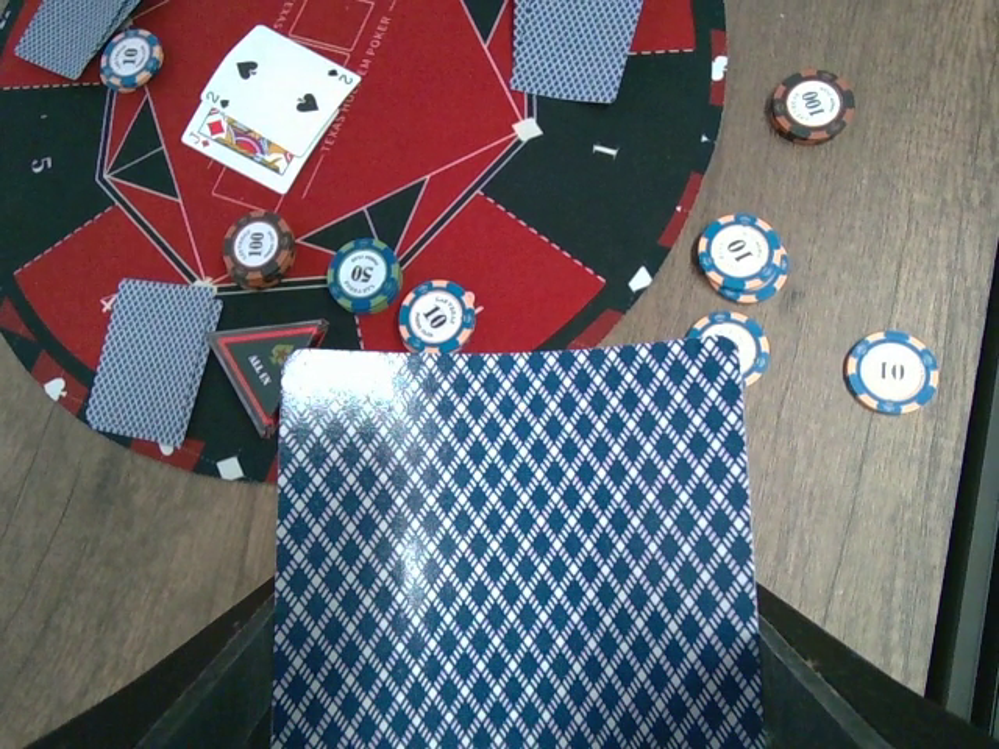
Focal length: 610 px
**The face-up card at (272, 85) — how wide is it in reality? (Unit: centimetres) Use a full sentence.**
The span of the face-up card at (272, 85) from edge to edge is 5.9 cm.

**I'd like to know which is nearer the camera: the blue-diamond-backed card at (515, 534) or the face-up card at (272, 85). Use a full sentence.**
Between the blue-diamond-backed card at (515, 534) and the face-up card at (272, 85), the one closer to the camera is the blue-diamond-backed card.

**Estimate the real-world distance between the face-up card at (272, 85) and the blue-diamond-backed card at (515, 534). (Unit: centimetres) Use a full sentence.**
The estimated distance from the blue-diamond-backed card at (515, 534) to the face-up card at (272, 85) is 38.1 cm.

